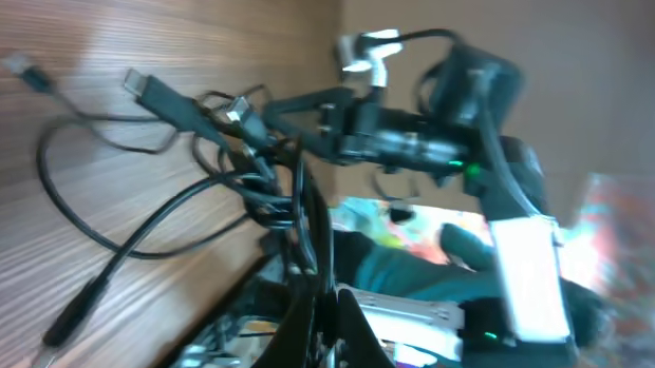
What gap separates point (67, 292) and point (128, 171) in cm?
12.1

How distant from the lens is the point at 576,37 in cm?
74.8

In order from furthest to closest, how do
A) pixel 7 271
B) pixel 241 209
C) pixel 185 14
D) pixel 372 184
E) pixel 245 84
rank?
pixel 372 184, pixel 241 209, pixel 245 84, pixel 185 14, pixel 7 271

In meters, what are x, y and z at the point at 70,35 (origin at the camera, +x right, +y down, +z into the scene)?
(-0.206, -0.119, 0.272)

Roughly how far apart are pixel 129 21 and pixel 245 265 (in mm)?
405

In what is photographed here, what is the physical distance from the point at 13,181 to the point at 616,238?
7.556 feet

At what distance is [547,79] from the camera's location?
79.2 cm

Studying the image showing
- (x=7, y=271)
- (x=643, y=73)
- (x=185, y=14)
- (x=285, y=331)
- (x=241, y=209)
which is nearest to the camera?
(x=285, y=331)

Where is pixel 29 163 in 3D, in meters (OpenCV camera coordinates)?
(-0.226, -0.015, 0.258)

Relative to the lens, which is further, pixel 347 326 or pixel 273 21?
pixel 273 21

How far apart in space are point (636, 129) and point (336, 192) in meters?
0.746

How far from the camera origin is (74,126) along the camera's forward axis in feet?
0.936

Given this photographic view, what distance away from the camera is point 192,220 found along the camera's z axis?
1.457 feet

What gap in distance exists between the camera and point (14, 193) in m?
0.252

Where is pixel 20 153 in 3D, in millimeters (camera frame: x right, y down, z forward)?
(-227, -23, 252)

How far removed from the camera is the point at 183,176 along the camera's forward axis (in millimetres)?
416

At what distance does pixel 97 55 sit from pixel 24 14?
56 millimetres

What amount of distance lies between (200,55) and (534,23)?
0.742m

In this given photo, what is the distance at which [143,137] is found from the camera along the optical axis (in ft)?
1.157

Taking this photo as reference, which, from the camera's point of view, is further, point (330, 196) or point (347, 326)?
point (330, 196)

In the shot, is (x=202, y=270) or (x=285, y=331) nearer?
(x=285, y=331)

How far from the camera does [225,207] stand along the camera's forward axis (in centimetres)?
51.0

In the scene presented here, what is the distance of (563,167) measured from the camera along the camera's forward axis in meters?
0.841
